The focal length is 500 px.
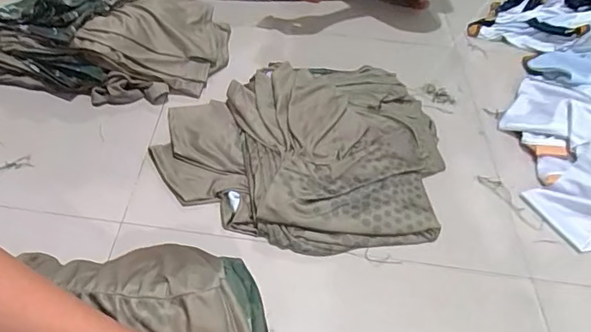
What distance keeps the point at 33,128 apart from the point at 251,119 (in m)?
0.389

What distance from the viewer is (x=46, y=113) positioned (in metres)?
0.868

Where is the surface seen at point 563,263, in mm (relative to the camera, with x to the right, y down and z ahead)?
(381, 141, 790)

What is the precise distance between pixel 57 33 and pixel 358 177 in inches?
22.80

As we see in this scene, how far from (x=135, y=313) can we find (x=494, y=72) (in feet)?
3.313

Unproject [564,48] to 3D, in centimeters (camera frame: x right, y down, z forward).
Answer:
(56.1, -25.0, 115.2)

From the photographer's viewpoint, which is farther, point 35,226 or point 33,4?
point 33,4

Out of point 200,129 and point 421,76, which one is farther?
point 421,76

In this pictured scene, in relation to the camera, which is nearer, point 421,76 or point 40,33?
point 40,33

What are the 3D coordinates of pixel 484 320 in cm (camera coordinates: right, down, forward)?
(24.6, 20.6, 71.4)

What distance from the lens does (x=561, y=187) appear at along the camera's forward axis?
0.874 m

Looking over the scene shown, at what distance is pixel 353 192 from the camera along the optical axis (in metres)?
0.782

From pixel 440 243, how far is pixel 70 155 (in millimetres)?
605

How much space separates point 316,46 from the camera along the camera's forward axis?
3.785 feet

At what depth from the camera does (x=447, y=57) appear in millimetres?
1187

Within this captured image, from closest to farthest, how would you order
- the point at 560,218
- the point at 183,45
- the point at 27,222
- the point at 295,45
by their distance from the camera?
the point at 27,222 < the point at 560,218 < the point at 183,45 < the point at 295,45

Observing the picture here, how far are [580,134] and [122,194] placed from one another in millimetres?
762

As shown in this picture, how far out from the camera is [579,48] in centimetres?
112.9

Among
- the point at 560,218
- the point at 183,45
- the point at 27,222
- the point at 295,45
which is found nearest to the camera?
the point at 27,222

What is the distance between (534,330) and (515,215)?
0.636 ft

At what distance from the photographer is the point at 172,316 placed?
0.445 metres

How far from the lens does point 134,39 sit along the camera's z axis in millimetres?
904

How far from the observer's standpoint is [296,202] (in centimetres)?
74.1
